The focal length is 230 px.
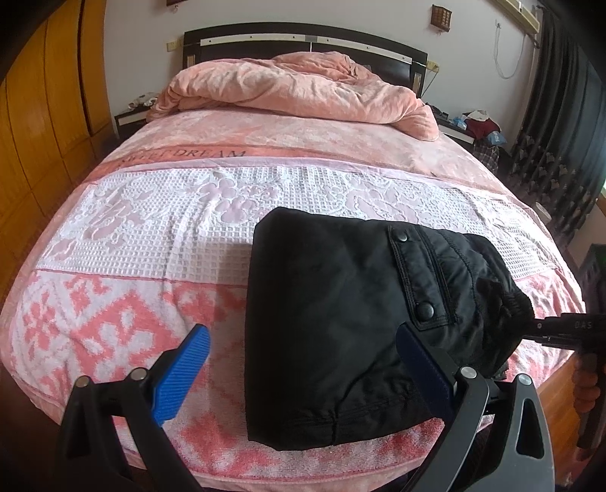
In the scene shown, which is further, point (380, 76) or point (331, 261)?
point (380, 76)

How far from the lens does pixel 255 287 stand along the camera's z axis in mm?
227

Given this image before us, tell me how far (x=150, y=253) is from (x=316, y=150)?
487 mm

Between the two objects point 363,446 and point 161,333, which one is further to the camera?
point 161,333

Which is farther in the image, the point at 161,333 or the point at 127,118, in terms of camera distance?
the point at 127,118

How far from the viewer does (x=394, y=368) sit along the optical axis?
0.170m

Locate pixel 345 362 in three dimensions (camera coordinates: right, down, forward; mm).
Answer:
(35, 84, 172)

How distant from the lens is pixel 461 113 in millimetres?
1576

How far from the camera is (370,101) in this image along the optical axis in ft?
2.569

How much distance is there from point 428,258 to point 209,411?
30.0 cm

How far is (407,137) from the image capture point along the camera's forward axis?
82.9 cm

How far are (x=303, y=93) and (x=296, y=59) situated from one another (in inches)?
25.77

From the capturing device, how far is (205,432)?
169mm

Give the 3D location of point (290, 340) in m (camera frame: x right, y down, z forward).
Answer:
(-0.010, 0.068, 0.183)

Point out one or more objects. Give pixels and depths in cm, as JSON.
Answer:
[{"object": "bedspread", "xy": [125, 242], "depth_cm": 31.4}, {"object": "black pants", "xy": [326, 322], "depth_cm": 19.3}, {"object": "pink duvet", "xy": [295, 87], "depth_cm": 74.2}]

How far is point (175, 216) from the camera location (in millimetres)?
363

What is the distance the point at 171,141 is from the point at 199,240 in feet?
1.715

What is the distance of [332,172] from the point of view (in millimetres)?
500
